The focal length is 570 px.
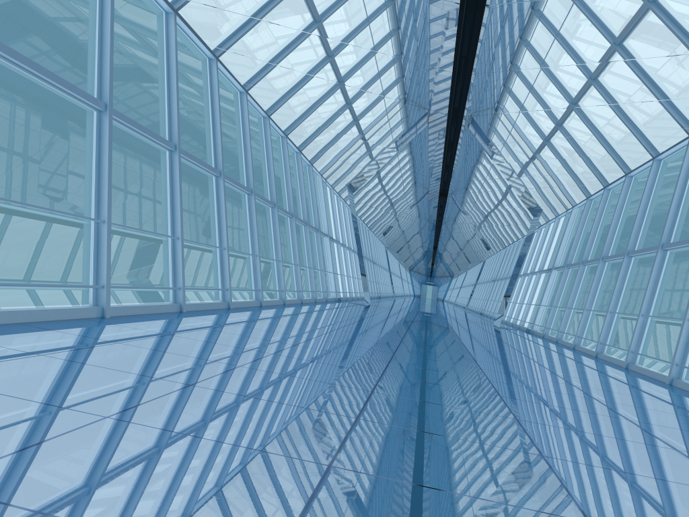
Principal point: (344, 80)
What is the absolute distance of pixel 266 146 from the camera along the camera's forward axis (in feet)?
48.2

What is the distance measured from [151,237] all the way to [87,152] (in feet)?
34.1

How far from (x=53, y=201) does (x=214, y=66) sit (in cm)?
3216

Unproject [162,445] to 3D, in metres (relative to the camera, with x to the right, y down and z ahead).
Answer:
(-0.72, 1.45, 2.26)

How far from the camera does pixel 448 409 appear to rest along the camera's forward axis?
3901 mm

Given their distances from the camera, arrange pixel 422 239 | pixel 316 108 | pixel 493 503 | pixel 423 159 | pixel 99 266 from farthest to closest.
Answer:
pixel 422 239 → pixel 423 159 → pixel 316 108 → pixel 99 266 → pixel 493 503

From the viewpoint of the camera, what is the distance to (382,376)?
16.0ft

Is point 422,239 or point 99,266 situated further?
point 422,239

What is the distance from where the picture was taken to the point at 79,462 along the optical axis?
1960mm

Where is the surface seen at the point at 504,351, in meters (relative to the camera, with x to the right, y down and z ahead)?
(2.72, 4.59, 9.66)

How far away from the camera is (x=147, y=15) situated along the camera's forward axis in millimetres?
43535

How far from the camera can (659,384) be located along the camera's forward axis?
26.6 feet

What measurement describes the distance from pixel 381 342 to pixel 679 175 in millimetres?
7147

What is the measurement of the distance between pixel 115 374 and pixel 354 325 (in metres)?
7.53

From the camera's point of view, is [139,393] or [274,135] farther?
[274,135]

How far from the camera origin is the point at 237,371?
13.4ft

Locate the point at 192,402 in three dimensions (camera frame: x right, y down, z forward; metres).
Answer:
(-0.80, 1.69, 3.00)

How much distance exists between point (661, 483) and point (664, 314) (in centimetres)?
2609

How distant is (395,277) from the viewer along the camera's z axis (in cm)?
5727

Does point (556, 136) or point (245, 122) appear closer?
point (556, 136)

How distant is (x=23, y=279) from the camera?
3615cm

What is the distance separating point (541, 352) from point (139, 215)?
26.9 meters

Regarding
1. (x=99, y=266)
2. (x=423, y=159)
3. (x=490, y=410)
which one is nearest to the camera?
(x=490, y=410)
